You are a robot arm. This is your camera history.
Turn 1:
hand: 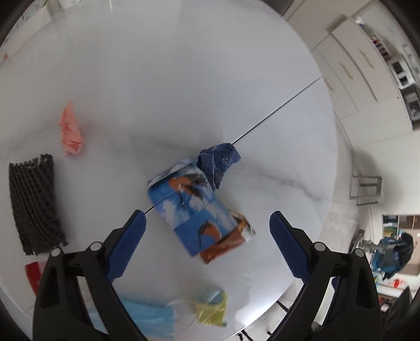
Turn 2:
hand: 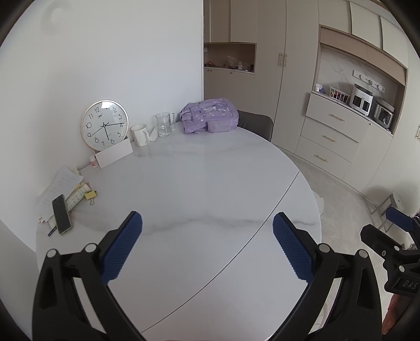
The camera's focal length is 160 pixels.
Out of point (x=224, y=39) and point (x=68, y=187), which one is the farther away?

point (x=224, y=39)

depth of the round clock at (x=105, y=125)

0.649 m

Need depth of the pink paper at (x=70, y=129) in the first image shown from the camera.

0.125 m

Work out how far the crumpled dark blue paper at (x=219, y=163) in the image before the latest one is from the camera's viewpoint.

0.146 m

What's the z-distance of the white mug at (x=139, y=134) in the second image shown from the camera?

0.756 m

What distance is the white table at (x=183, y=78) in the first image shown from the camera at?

0.180 m

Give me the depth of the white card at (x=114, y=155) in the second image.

0.689 m

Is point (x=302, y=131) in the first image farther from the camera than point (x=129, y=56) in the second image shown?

no

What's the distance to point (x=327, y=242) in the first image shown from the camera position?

1.134 m

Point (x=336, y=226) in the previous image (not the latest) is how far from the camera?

1.179 m

